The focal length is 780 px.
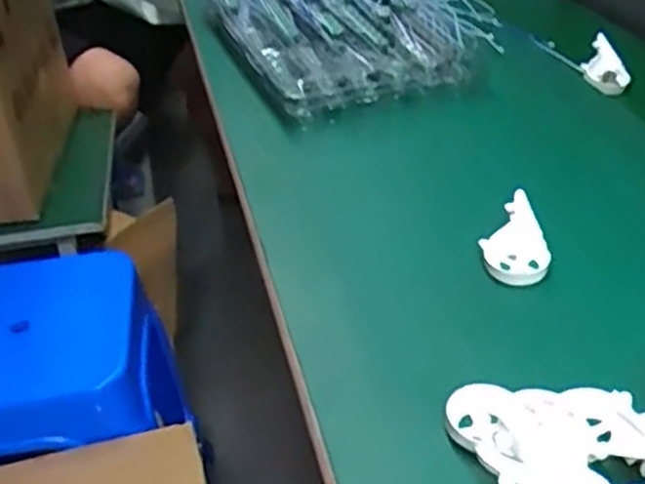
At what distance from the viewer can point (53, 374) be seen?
1.255 meters

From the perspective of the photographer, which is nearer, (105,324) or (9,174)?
(9,174)

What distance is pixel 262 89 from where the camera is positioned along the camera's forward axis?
87.4 centimetres

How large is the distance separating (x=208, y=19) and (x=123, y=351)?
52.6cm

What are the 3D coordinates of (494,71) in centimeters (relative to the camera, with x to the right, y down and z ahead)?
(18.1, -18.0, 82.6)

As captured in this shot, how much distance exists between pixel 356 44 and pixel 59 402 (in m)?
0.532

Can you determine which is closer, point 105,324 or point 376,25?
point 376,25

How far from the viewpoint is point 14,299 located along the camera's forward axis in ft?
3.746

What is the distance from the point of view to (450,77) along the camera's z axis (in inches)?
32.37

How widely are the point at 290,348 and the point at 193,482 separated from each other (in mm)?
347

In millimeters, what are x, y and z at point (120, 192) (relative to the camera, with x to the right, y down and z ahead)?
(-493, -120, 1900)

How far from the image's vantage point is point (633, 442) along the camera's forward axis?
1.370 feet

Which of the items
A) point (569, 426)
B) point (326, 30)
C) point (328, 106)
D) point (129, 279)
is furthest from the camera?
point (129, 279)

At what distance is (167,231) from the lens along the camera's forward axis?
133.1 cm

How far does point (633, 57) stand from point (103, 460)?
2.437ft

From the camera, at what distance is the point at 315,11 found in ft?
3.074

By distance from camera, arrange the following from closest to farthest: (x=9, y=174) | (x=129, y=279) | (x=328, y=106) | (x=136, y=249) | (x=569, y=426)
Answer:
1. (x=569, y=426)
2. (x=328, y=106)
3. (x=9, y=174)
4. (x=129, y=279)
5. (x=136, y=249)

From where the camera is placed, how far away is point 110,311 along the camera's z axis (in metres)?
1.166

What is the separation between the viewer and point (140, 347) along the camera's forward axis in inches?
47.86

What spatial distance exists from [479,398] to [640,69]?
530mm

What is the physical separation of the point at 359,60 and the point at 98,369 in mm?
693

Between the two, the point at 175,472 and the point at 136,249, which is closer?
the point at 175,472

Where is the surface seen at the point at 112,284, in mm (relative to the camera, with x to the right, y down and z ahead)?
(-306, 62, 1135)
